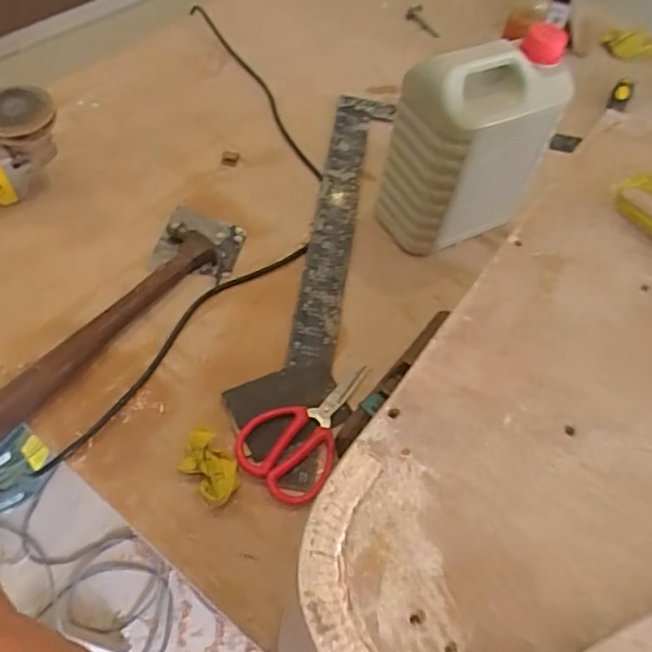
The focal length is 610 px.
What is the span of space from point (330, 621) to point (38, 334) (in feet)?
1.530

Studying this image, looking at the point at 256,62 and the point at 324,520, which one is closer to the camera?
the point at 324,520

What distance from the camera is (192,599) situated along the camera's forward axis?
1.198 m

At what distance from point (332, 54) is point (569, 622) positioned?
1053 mm

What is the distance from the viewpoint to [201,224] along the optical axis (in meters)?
0.735

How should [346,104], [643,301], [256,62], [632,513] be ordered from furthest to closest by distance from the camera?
1. [256,62]
2. [346,104]
3. [643,301]
4. [632,513]

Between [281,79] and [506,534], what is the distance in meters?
1.015

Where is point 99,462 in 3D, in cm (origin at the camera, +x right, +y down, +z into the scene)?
(-20.8, 12.5, 56.1)

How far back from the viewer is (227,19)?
3.518 ft

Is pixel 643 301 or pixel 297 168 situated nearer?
pixel 643 301

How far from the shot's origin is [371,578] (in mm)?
295

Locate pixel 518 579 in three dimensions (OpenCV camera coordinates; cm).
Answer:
(9.3, 12.2, 30.3)

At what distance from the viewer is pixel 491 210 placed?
0.719 m

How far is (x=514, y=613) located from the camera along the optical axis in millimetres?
293

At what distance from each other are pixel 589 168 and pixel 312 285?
319 mm

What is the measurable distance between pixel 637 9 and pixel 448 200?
95.0 centimetres

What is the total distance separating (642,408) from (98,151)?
0.699 meters

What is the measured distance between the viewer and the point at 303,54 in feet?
3.670

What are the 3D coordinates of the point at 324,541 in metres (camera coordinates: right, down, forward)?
(-0.001, 0.105, 0.303)

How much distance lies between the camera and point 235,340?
2.145ft

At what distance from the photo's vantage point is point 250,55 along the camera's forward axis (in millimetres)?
1106

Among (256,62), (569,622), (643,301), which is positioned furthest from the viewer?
(256,62)

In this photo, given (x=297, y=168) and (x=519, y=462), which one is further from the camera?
(x=297, y=168)
